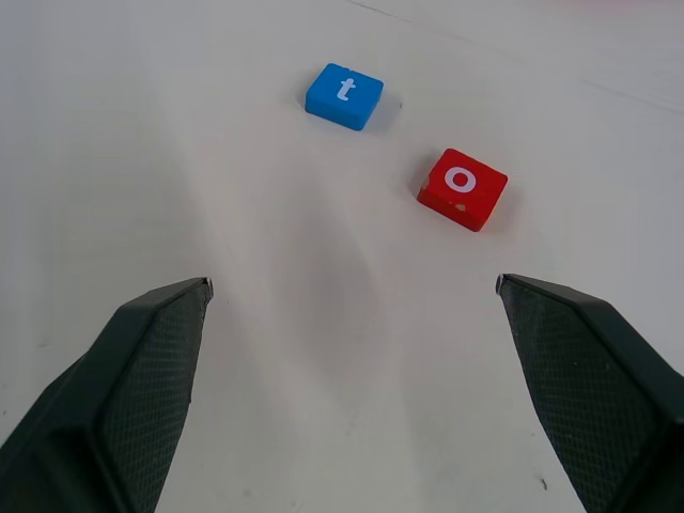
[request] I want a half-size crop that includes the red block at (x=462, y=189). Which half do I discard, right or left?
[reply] Left
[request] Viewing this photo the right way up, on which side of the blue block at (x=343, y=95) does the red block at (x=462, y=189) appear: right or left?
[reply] Right
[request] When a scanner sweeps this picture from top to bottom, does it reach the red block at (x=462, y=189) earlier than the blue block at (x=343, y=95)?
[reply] No
